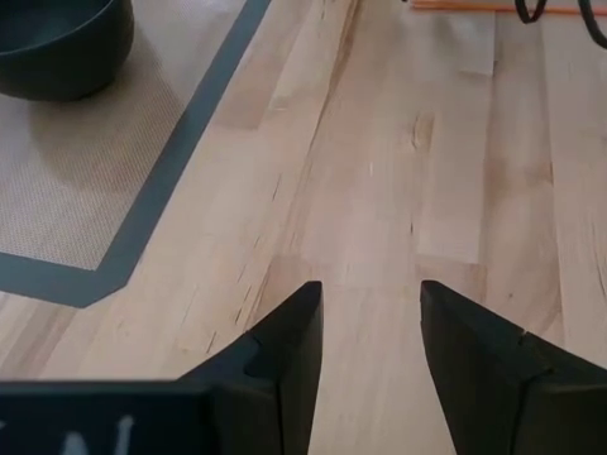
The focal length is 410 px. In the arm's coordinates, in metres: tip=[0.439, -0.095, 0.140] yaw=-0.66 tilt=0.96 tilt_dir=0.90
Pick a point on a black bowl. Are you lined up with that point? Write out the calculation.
Black bowl: pixel (43, 49)
Spot straight below the gripper: (354, 413)
Error right in the image ≈ -0.211 m
Error up in the image ≈ 0.213 m
Image right, in the arm's axes = (cos(yaw), sin(yaw)) = (cos(-0.66), sin(-0.66)) = (0.790, -0.613)
Image up, in the arm's axes = (-sin(yaw), cos(yaw)) = (0.613, 0.790)
Move = error right × image right + error up × image up = -0.211 × (0.790, -0.613) + 0.213 × (0.613, 0.790) = (-0.036, 0.298) m
Goal = tip + move = (0.439, -0.095) + (-0.036, 0.298) = (0.403, 0.203) m
Length of the move = √((-0.036)² + 0.298²) = 0.300 m
Lined up (within 0.02 m)? 0.300 ≥ 0.02, so no
